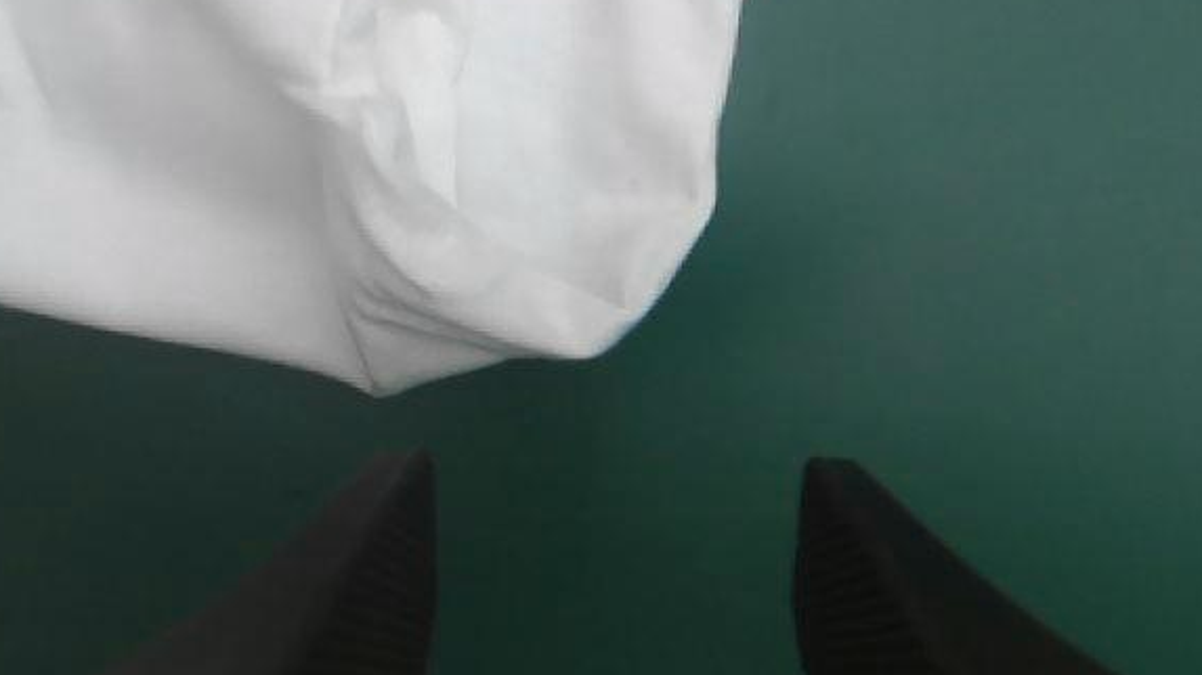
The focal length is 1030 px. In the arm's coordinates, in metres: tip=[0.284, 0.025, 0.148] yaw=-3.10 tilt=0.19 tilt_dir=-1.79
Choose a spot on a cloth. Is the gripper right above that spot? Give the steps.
Cloth: pixel (311, 1)
Spot straight below the gripper: (594, 368)
Error right in the image ≈ -0.045 m
Error up in the image ≈ 0.063 m
Image right, in the arm's axes = (cos(yaw), sin(yaw)) = (cos(-3.10), sin(-3.10)) = (-0.999, -0.042)
Image up, in the arm's axes = (-sin(yaw), cos(yaw)) = (0.042, -0.999)
Move = error right · image right + error up · image up = -0.045 · (-0.999, -0.042) + 0.063 · (0.042, -0.999) = (0.048, -0.061) m
Goal = tip + move = (0.284, 0.025) + (0.048, -0.061) = (0.332, -0.036) m
Distance to move = √(0.048² + (-0.061)²) = 0.078 m
Lined up (within 0.02 m)? 0.078 ≥ 0.02, so no
